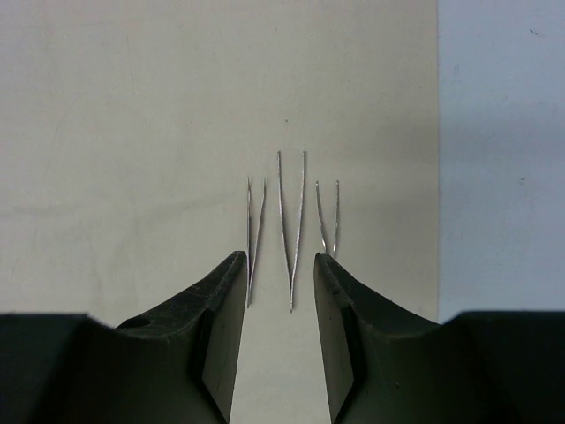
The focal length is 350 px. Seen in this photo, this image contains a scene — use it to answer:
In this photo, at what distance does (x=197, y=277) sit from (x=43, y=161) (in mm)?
179

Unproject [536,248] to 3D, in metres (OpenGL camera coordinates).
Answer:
(0.199, -0.029, -0.268)

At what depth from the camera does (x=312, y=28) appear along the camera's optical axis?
0.26 metres

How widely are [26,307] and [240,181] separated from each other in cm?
27.0

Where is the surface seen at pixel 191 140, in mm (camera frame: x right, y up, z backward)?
(-75, 59, -291)

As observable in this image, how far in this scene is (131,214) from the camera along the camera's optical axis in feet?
1.03

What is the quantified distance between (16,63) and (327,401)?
16.32 inches

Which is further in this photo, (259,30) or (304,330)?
(304,330)

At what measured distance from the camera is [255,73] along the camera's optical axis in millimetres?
272

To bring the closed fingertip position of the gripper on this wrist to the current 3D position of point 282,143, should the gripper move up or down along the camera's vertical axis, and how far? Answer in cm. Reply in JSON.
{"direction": "up", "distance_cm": 7.3}

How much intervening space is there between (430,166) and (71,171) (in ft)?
1.02

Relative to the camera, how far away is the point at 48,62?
0.30 metres

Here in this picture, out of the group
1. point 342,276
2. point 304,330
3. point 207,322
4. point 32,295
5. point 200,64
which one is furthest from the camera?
point 32,295

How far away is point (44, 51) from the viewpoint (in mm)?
296

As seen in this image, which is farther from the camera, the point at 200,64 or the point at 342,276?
the point at 200,64

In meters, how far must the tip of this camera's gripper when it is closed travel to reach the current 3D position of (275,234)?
0.15

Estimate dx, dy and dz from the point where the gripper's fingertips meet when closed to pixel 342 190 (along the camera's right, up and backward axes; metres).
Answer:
(0.053, 0.035, -0.131)

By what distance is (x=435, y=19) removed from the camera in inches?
9.66

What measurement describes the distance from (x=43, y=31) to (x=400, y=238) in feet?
1.14

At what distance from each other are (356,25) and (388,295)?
0.704 feet

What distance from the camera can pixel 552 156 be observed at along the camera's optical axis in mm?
253

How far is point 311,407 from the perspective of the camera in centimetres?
32.9

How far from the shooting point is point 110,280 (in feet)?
1.09

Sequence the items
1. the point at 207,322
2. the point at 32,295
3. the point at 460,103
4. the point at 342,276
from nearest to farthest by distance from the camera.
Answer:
1. the point at 207,322
2. the point at 342,276
3. the point at 460,103
4. the point at 32,295

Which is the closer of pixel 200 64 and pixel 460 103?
pixel 460 103

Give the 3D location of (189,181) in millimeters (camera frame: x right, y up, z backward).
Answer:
(-79, 25, -299)

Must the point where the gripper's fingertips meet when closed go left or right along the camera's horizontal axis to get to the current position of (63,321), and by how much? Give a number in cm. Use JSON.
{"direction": "left", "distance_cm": 1.9}
